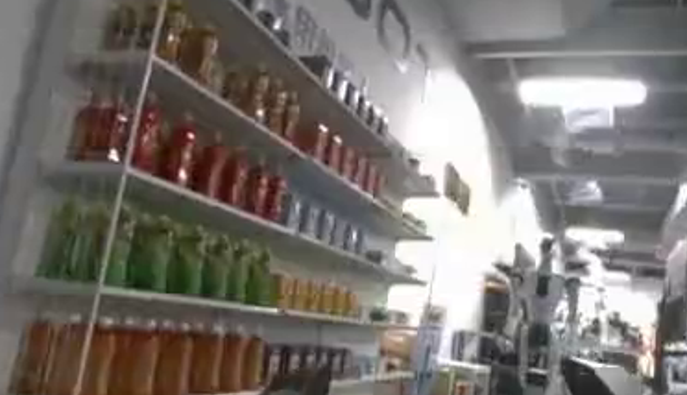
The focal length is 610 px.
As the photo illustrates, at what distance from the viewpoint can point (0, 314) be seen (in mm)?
1526

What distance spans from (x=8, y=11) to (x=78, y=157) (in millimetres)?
404

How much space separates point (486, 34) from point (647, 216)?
14.974ft

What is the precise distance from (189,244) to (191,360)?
13.36 inches

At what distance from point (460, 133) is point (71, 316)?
503.8cm

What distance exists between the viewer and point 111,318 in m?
1.63

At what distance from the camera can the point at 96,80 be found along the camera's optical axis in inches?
68.93

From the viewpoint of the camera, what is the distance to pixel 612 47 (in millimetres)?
5694

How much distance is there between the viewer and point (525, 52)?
606.6 centimetres

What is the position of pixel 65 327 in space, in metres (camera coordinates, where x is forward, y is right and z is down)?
(1.489, -0.636, 0.303)

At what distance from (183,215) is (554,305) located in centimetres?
300.4

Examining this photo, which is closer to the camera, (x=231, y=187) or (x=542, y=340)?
(x=231, y=187)

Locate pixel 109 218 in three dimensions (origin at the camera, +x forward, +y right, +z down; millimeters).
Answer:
(1575, -562, 55)

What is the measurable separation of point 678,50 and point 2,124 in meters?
5.62

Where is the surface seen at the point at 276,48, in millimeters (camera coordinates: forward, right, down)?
(2163, -220, -503)

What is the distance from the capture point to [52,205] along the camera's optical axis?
1644 millimetres

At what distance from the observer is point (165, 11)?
175.9cm

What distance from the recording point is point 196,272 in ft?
5.90

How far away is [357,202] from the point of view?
309.0cm
